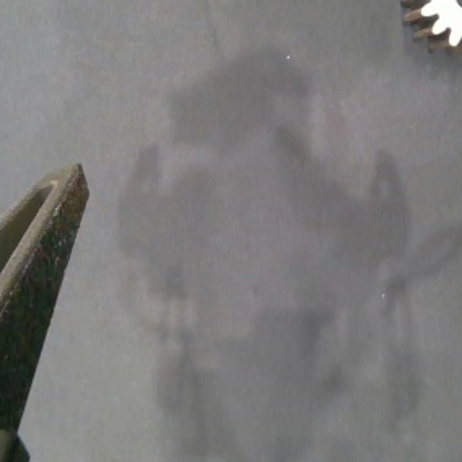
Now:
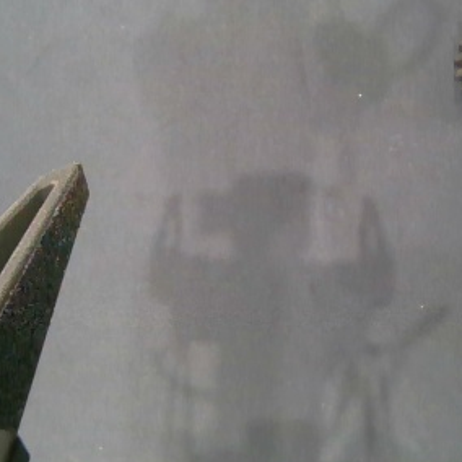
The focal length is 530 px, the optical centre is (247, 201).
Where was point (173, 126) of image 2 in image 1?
[65, 119]
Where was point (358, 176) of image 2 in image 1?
[296, 156]
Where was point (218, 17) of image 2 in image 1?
out of view
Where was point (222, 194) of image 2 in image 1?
[137, 194]
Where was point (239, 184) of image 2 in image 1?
[156, 180]
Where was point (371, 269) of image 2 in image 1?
[322, 260]
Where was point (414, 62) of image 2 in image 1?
[351, 8]
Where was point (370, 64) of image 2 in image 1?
[296, 15]
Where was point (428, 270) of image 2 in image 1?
[388, 255]
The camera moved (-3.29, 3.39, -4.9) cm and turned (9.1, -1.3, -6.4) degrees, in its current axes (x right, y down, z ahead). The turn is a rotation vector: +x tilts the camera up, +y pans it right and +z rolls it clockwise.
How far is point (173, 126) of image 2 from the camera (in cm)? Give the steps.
Same point in image 1: (65, 119)
Lens distortion: small
With the camera's turn undone = (65, 119) rotated by (-9.1, 1.3, 6.4) degrees = (86, 185)
Shift in x = 86 - 173 = -87 px
Pixels from centre = 86 - 247 = -161 px
Depth = (focal length × move right - pixels from centre × move ahead) / shift = (530 × (-3.29) - (-161) × (-4.9)) / (-87) = (-1743.7 - 788.9) / (-87) = -2532.6 / (-87) = 29.1 cm
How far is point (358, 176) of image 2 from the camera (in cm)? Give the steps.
Same point in image 1: (296, 156)
Lens distortion: small
With the camera's turn undone = (296, 156) rotated by (-9.1, 1.3, 6.4) degrees = (308, 247)
Shift in y = 247 - 176 = 71 px
Pixels from centre = 247 - 201 = 46 px
Depth = (focal length × move down - pixels from centre × move ahead) / shift = (530 × 3.39 - 46 × (-4.9)) / 71 = (1796.7 - (-225.4)) / 71 = 2022.1 / 71 = 28.5 cm
